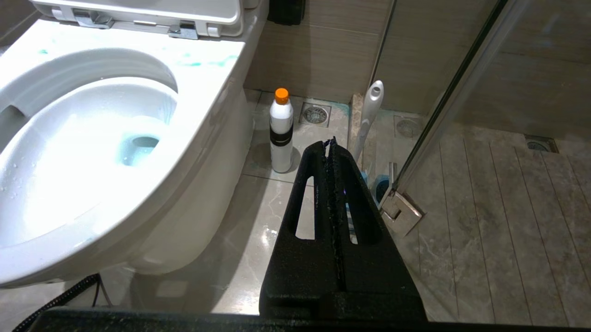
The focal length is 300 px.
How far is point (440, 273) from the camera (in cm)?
72.7
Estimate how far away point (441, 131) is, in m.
0.364
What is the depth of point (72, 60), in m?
0.541
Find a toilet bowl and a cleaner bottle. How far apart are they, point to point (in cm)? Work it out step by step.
Toilet bowl: at (116, 221), depth ≈ 36.4 cm
Cleaner bottle: at (281, 131), depth ≈ 74.3 cm
Offset in the image plane ≈ 24.0 cm
Depth offset = 74.3 − 36.4 = 37.9 cm
Total distance = √(offset in the image plane² + depth offset²) = √(24.0² + 37.9²) = 44.9 cm
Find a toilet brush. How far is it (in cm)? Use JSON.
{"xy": [369, 115], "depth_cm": 49.3}
